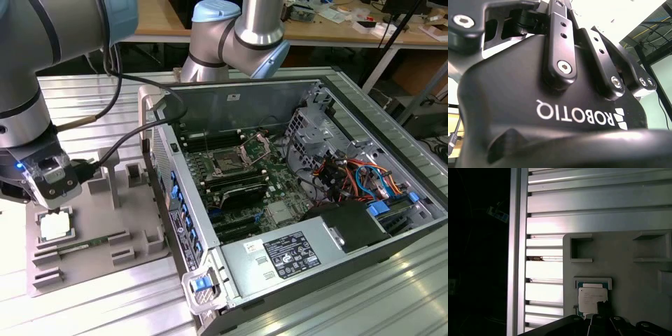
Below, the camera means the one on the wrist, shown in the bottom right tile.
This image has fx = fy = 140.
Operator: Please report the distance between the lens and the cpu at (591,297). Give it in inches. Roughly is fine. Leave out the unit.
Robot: 8
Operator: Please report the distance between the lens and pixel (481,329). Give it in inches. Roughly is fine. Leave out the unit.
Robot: 52
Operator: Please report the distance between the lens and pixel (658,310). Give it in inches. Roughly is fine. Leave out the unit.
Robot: 7
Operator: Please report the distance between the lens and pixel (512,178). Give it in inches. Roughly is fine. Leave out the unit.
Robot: 10
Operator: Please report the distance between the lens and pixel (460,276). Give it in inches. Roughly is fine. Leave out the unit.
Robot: 57
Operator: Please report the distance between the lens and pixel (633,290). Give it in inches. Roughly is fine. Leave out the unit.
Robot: 8
